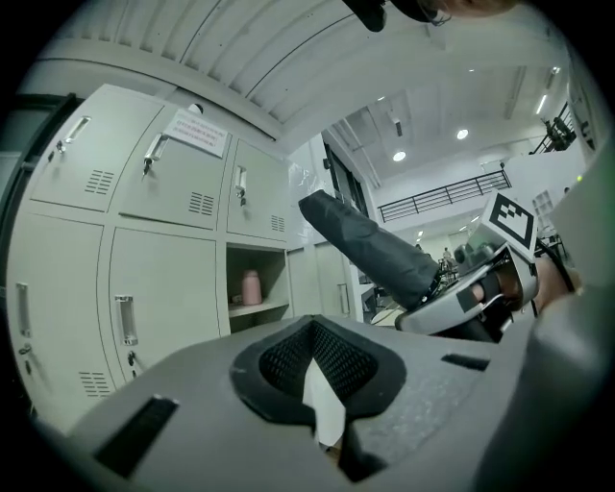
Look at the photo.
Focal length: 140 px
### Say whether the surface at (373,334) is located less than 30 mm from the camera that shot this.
no

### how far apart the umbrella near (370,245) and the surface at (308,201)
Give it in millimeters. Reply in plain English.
It's about 125 mm.

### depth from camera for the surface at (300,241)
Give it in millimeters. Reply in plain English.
Somewhere near 761 mm.

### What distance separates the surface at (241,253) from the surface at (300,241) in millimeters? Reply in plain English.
Just about 347 mm.

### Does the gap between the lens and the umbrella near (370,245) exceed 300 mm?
no

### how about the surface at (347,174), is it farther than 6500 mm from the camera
no

